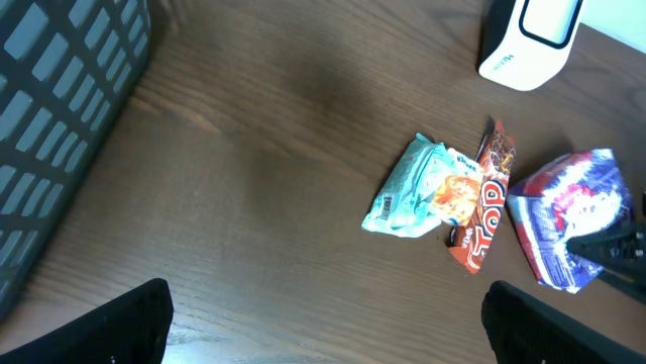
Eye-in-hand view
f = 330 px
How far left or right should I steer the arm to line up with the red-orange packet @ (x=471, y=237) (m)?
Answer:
right: 0.157 m
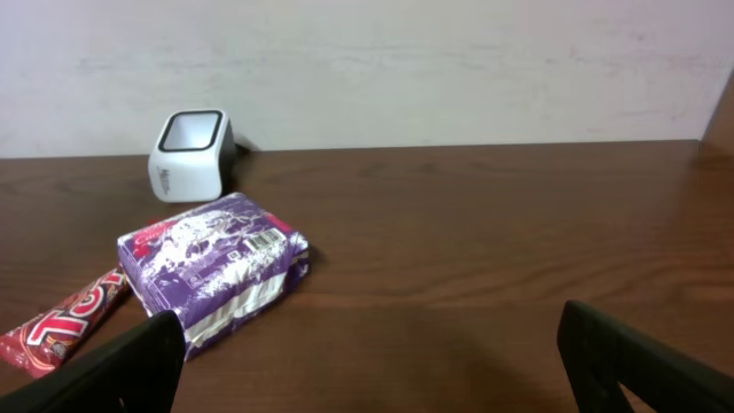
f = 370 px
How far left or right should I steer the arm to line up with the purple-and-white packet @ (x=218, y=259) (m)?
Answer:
left: 0.111 m
